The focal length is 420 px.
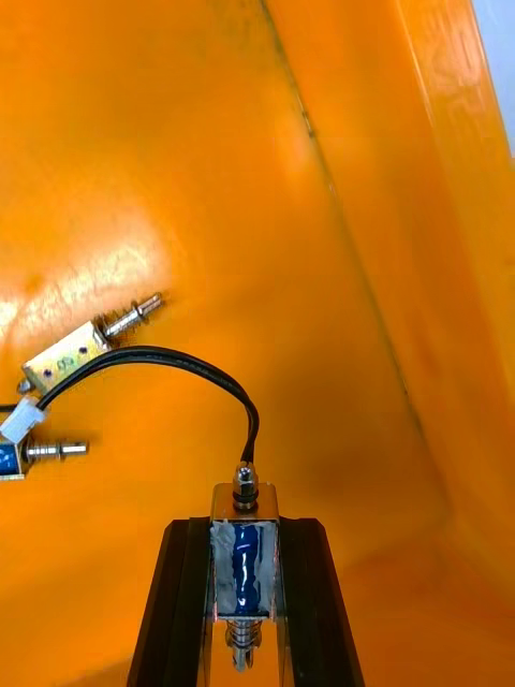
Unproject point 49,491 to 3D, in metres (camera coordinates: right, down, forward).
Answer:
(-0.080, 0.064, 0.170)

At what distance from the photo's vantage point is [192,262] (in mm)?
155

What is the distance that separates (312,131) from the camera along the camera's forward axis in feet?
0.490

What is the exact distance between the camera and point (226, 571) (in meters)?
0.093

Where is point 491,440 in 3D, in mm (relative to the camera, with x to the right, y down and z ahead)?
(71, 31, 122)

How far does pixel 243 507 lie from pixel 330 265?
0.315ft

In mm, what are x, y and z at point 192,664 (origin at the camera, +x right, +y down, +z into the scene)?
(-9, 52, 65)

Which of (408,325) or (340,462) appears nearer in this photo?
(408,325)

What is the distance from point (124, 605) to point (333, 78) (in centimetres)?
21.9

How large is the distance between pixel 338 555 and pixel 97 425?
0.120m

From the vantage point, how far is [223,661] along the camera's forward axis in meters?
0.171

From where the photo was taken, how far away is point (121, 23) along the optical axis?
13.9 centimetres

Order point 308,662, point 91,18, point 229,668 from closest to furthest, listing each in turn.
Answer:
point 308,662, point 91,18, point 229,668

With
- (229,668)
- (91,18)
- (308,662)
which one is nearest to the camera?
(308,662)

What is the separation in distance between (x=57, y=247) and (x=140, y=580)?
144 millimetres

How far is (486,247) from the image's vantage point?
0.094 m

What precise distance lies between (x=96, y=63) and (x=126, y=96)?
14 mm

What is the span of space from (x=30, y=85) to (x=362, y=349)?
15.1 cm

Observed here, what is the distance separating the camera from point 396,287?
142mm

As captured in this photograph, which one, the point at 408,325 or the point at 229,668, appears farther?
the point at 229,668

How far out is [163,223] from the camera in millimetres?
152

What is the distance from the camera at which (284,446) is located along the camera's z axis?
174 millimetres

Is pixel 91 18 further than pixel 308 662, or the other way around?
pixel 91 18
